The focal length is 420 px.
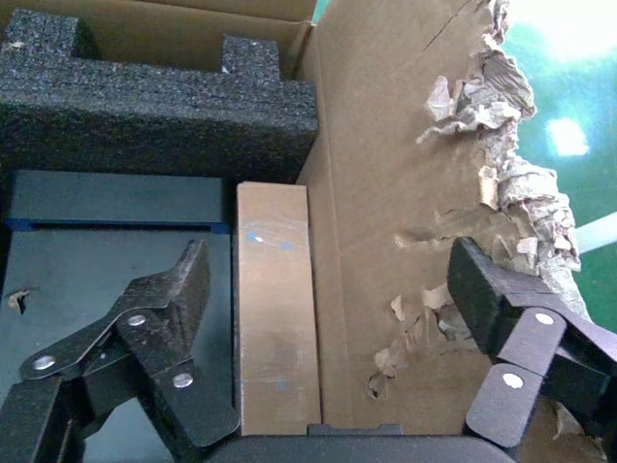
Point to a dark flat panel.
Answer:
(115, 281)

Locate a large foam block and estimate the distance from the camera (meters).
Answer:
[106, 95], 0.270 meters

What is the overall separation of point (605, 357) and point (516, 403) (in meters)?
0.03

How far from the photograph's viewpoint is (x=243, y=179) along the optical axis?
1.161 feet

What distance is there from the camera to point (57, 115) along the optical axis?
0.872 feet

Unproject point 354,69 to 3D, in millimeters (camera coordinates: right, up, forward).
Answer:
(27, 96, 252)

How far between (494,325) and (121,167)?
296 mm

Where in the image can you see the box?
(276, 309)

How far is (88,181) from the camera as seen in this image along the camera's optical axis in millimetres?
325

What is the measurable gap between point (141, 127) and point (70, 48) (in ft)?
0.23

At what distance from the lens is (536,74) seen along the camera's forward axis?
1.53 meters

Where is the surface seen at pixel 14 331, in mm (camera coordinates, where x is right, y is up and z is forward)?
(-211, -72, 298)

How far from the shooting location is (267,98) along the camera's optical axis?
0.30 meters

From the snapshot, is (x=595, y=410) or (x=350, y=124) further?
(x=350, y=124)

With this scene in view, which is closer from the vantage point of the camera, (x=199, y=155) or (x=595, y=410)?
(x=595, y=410)

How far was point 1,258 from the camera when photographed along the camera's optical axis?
15.35 inches

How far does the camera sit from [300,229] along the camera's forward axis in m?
0.31

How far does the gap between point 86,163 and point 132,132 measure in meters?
0.06

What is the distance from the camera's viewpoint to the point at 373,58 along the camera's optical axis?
231mm
